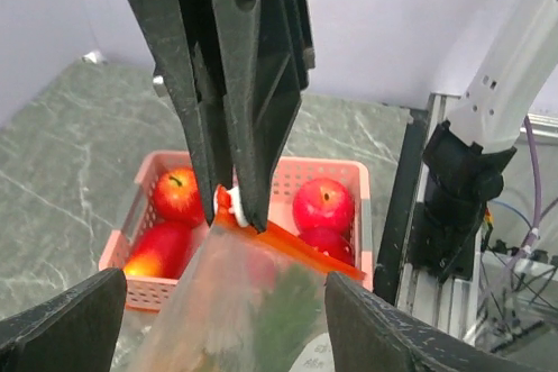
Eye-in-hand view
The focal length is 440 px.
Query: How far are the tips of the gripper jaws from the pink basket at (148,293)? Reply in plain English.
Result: The gap is 36.8 centimetres.
